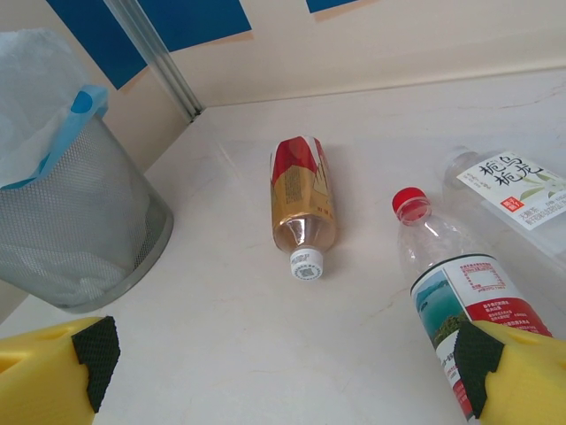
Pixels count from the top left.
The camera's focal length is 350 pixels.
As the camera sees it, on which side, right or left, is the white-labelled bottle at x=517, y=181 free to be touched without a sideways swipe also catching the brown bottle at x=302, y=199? Right.
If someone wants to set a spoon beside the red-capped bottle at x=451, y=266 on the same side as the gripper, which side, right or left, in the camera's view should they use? Left.
